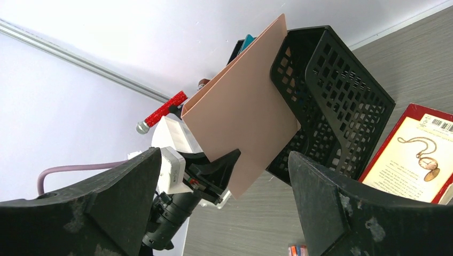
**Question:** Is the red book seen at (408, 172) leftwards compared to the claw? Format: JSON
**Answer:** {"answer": false}

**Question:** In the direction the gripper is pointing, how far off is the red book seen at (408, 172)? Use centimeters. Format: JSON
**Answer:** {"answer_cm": 11.5}

